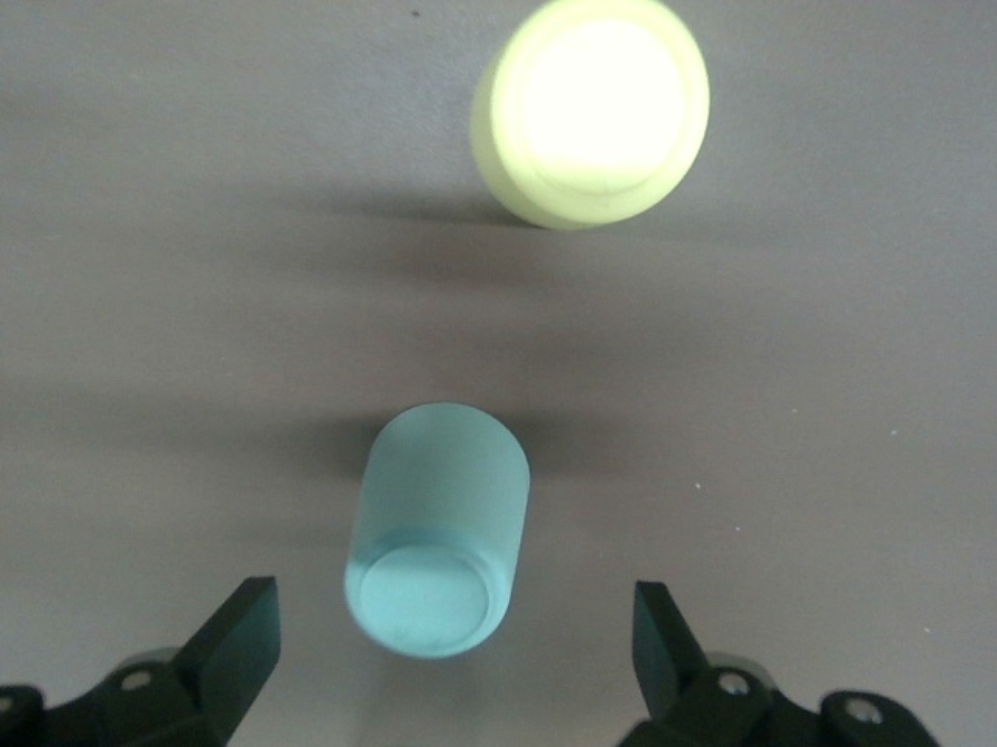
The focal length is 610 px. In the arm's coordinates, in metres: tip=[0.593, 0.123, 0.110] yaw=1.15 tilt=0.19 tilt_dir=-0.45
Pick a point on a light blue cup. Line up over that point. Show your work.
Light blue cup: pixel (438, 529)
Going straight down, the gripper lands at: (469, 521)
Offset right in the image ≈ -0.010 m
Offset up in the image ≈ 0.001 m
Image right, in the arm's axes = (cos(yaw), sin(yaw)) = (cos(1.15), sin(1.15)) = (0.408, 0.913)
Image up, in the arm's axes = (-sin(yaw), cos(yaw)) = (-0.913, 0.408)
Move = offset right × image right + offset up × image up = -0.010 × (0.408, 0.913) + 0.001 × (-0.913, 0.408) = (-0.005, -0.009) m
Target = tip + move = (0.593, 0.123) + (-0.005, -0.009) = (0.588, 0.114) m
Distance to move = √((-0.005)² + (-0.009)²) = 0.010 m
Lined up already (within 0.02 m)? 0.010 < 0.02, so yes
